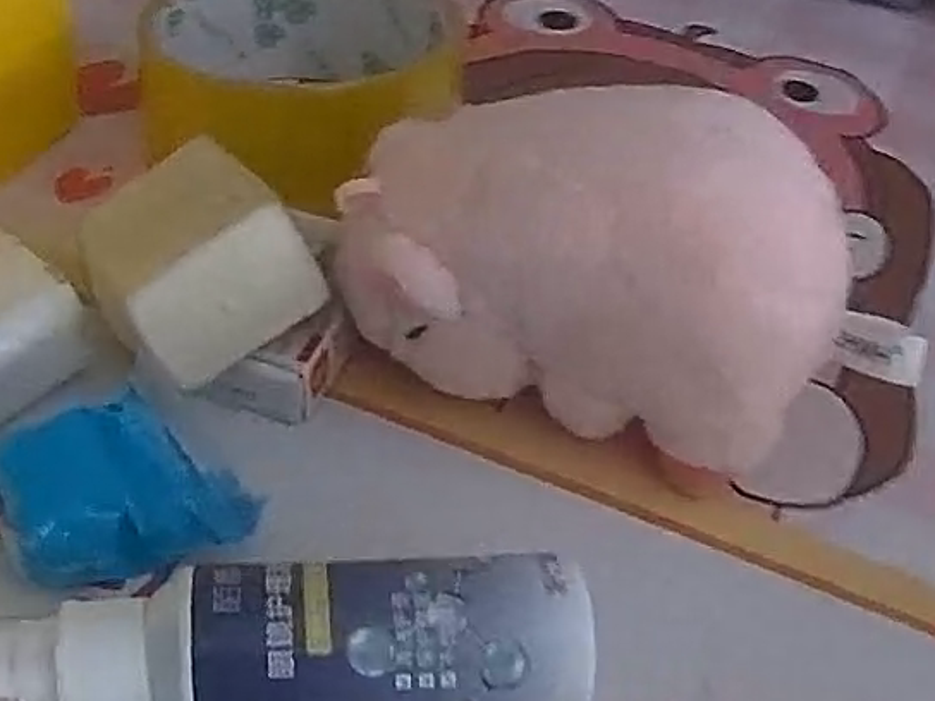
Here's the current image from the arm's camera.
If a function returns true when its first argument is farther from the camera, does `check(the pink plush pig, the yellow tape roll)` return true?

No.

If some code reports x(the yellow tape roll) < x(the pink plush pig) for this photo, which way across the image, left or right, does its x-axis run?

Right.

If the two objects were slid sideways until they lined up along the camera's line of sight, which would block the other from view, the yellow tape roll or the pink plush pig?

The pink plush pig.

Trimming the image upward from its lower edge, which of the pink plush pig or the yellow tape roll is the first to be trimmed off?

The pink plush pig.

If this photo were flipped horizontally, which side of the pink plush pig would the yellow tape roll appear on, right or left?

Right.

